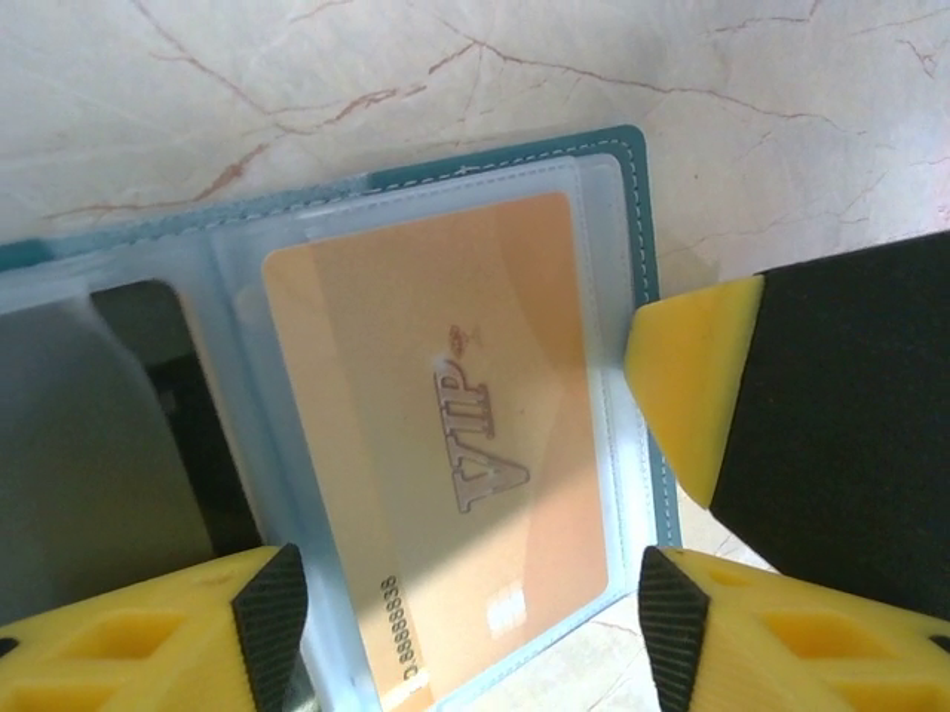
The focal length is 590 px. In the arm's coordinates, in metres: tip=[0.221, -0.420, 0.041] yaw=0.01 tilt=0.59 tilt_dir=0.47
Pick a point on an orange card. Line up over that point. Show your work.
Orange card: at (446, 445)
Where the gripper would land: (435, 544)
Gap right in the picture ≈ 0.002 m
Gap up in the picture ≈ 0.018 m
Picture right, in the arm's axes = (cos(yaw), sin(yaw)) = (cos(0.01), sin(0.01)) = (1.000, 0.010)
Picture up, in the arm's axes = (-sin(yaw), cos(yaw)) = (-0.010, 1.000)
Move = gap right × picture right + gap up × picture up = 0.002 × (1.000, 0.010) + 0.018 × (-0.010, 1.000) = (0.002, 0.018) m
New position = tip + move = (0.221, -0.420) + (0.002, 0.018) = (0.223, -0.402) m
Length of the move = √(0.002² + 0.018²) = 0.018 m
Lined up to begin with (within 0.02 m)? 0.018 < 0.02, so yes
